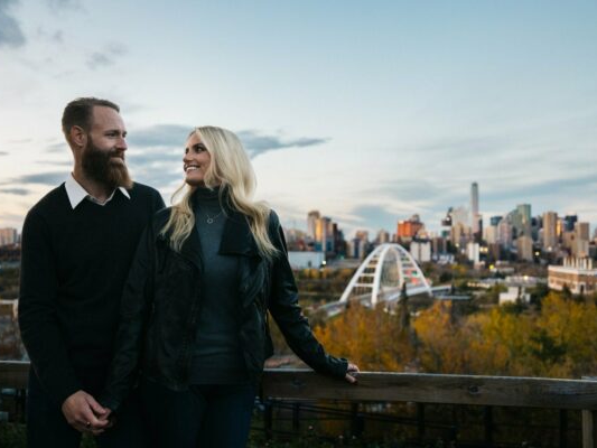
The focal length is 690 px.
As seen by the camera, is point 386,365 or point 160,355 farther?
point 386,365

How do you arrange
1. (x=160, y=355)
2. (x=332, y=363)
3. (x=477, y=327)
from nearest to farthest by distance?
(x=160, y=355), (x=332, y=363), (x=477, y=327)

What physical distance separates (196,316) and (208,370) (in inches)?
8.2

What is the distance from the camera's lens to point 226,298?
8.65 feet

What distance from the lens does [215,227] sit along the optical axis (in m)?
2.73

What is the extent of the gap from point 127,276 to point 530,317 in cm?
7543

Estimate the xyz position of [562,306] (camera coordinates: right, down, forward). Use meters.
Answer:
(23.81, 7.42, 62.80)

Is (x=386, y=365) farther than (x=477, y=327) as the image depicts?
No

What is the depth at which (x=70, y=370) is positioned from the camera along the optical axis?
259cm

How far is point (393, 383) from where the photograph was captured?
129 inches

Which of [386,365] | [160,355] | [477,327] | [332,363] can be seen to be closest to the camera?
[160,355]

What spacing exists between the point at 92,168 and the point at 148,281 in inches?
20.7

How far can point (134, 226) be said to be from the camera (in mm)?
2797

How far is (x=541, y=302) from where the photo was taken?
7418 cm

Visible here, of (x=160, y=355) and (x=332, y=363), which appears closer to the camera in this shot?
(x=160, y=355)

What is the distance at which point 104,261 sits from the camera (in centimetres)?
270

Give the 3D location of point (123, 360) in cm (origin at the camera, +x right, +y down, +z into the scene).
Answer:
(-66, 51, 261)

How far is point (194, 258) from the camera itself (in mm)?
2610

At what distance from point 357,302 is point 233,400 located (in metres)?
72.6

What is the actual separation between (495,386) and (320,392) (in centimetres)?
82

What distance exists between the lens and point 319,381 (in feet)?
10.7

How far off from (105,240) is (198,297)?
0.46 meters

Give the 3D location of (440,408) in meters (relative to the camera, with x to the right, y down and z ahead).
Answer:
(5.58, 7.23, 27.25)
